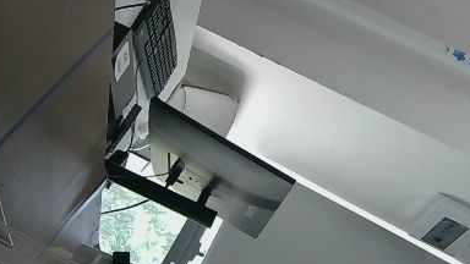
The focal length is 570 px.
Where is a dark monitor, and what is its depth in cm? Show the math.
Pixel: (223, 177)
Endpoints: (148, 134), (275, 209)
Span in the image = √((275 − 148)² + (209 − 134)²) = 147 px
Actual span ≈ 31.2 cm
Distance from the camera = focal length × actual span / span in the image = 570 × 31.2 / 147 = 121.0 cm
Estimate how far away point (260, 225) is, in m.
1.34
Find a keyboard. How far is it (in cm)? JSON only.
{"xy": [153, 27], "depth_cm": 127.9}
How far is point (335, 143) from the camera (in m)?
2.64
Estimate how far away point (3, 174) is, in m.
0.71
